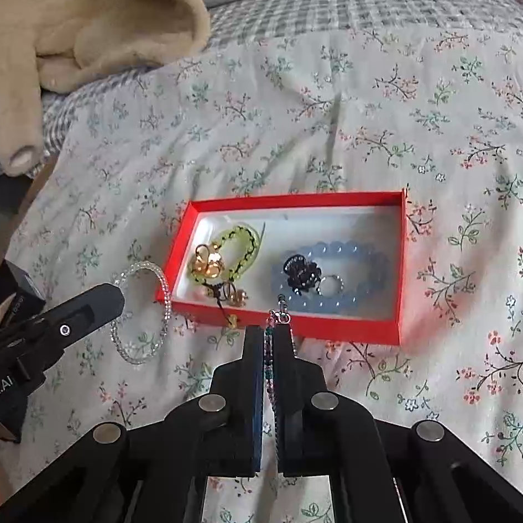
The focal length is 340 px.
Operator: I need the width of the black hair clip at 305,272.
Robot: 2.3 cm
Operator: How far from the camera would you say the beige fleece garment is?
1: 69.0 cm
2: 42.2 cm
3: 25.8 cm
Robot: 1
